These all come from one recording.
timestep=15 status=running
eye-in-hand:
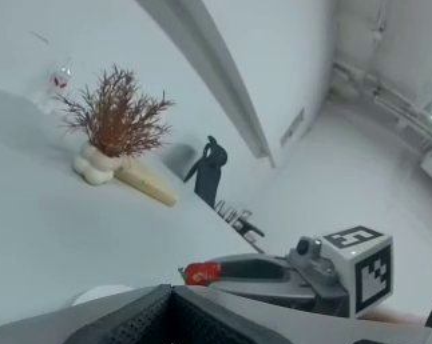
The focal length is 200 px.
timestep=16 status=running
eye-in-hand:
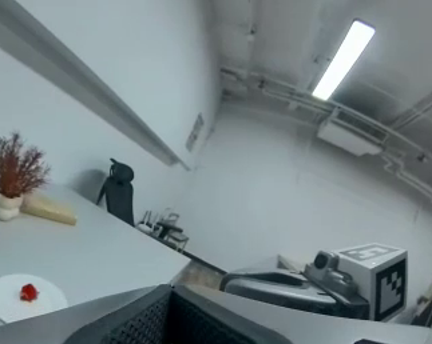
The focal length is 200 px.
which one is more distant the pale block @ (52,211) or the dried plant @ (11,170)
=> the pale block
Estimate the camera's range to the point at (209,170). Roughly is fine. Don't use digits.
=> three hundred fifty-five centimetres
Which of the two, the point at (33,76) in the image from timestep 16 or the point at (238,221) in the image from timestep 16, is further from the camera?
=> the point at (238,221) in the image from timestep 16
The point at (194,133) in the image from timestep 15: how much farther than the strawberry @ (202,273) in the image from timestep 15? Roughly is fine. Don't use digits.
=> one hundred twenty-nine centimetres
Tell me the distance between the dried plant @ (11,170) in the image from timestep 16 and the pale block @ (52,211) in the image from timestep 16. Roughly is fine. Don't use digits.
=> twenty-seven centimetres
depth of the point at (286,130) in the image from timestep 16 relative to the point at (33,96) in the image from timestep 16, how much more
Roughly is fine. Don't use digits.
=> two hundred eighty-seven centimetres
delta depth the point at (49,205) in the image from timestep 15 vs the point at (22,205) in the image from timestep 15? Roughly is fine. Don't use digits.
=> five centimetres
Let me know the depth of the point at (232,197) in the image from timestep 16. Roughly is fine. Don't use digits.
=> three hundred forty-two centimetres
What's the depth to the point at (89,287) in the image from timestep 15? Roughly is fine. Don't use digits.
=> nineteen centimetres
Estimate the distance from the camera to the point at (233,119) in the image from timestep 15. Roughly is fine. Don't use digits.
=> one hundred seventy-six centimetres
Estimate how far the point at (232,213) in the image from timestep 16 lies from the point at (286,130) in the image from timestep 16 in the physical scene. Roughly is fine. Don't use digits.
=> one hundred seventy-five centimetres
